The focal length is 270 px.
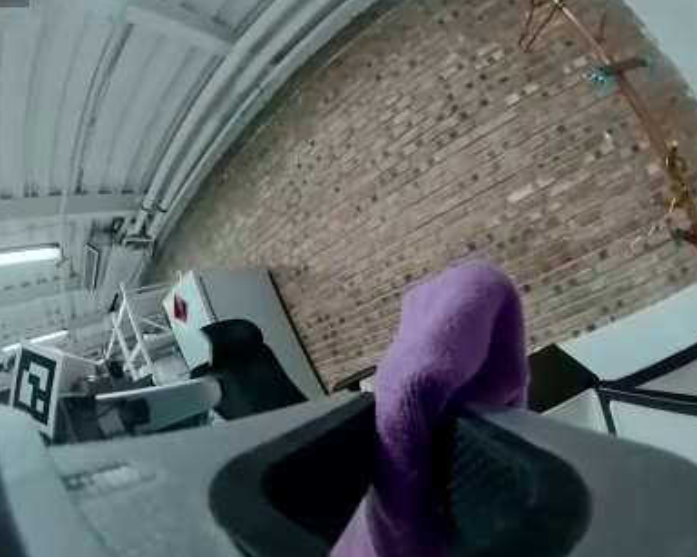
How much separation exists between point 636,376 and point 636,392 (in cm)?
77.3

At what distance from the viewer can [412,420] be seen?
8.9 centimetres

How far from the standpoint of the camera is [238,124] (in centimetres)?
186.9

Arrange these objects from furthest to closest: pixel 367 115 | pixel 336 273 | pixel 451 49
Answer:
pixel 336 273
pixel 367 115
pixel 451 49

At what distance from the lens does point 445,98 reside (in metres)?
1.108

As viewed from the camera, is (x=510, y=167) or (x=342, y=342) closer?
(x=510, y=167)

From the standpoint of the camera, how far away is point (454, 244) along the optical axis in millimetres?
1240

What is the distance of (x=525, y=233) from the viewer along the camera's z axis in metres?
1.043

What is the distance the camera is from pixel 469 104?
3.457 feet

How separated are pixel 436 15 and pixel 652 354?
2.029 meters

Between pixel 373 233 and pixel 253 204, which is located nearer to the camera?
pixel 373 233

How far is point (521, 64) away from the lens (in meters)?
0.871

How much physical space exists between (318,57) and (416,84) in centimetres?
75.0

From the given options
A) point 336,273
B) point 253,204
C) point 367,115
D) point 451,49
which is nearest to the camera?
point 451,49

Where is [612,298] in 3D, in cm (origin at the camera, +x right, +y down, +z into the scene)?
(114.9, 11.1, 86.5)

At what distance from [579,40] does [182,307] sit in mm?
2513

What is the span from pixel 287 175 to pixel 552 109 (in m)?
1.562

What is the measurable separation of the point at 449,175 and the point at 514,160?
315 mm

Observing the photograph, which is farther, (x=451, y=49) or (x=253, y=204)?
(x=253, y=204)

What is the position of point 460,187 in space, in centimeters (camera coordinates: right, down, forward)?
(51.7, -43.0, 116.8)

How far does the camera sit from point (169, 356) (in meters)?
2.768

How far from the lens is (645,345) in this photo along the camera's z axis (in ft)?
2.564

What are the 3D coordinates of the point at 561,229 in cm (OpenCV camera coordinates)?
(91.8, -20.7, 94.8)
